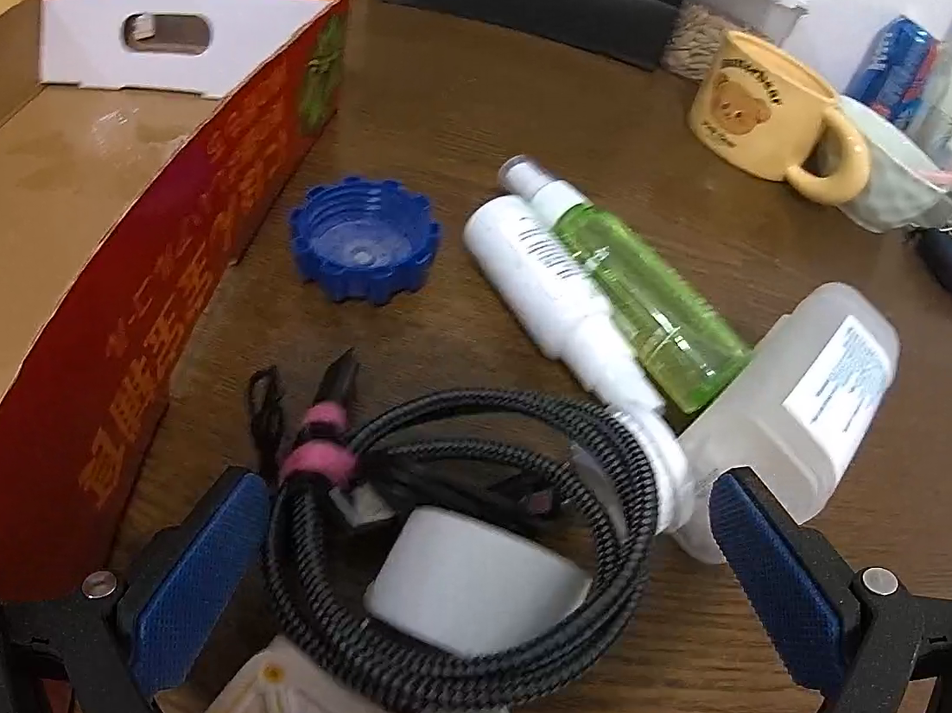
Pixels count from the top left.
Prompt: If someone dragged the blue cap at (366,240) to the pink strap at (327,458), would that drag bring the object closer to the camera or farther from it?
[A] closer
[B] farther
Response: A

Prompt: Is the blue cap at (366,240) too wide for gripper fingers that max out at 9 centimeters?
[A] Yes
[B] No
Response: B

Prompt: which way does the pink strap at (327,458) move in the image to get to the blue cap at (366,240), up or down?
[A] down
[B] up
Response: B

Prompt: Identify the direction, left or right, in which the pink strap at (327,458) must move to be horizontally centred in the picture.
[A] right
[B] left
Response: A

